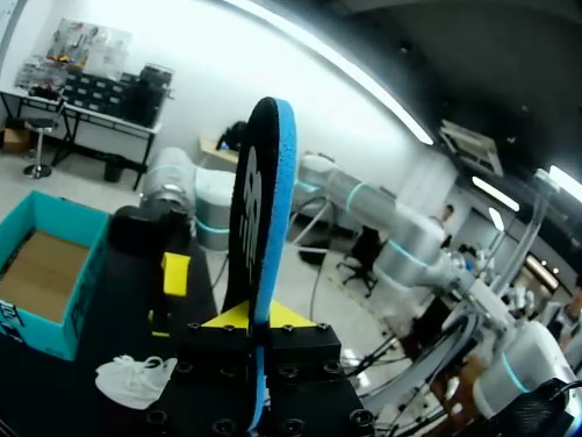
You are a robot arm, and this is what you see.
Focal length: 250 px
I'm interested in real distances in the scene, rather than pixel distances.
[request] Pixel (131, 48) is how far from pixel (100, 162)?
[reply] roughly 1.56m
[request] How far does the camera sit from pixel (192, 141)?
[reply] roughly 2.85m
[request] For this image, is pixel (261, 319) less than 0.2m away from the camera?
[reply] yes
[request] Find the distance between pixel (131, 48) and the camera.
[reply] roughly 1.91m
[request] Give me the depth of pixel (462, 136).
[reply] roughly 2.65m
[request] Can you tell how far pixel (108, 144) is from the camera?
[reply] roughly 2.40m
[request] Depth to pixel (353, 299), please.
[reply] roughly 2.83m
